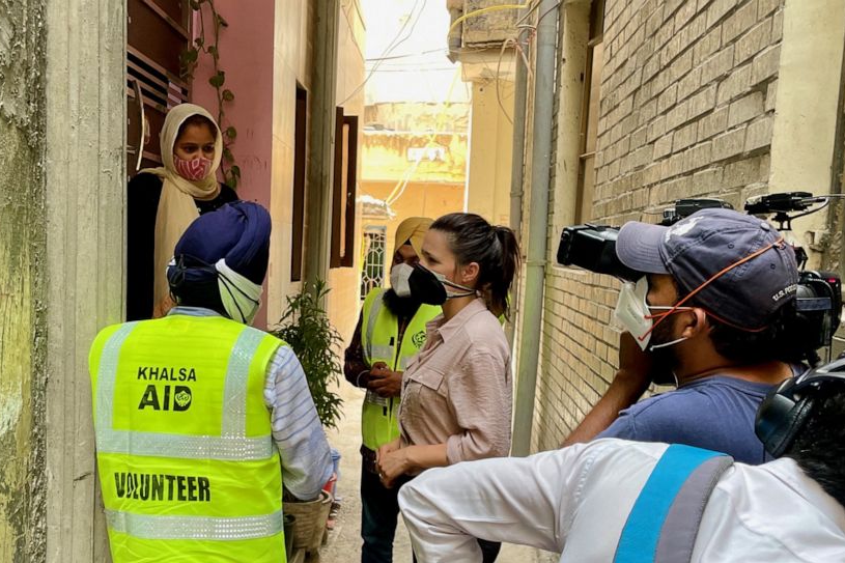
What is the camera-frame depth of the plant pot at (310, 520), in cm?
423.4
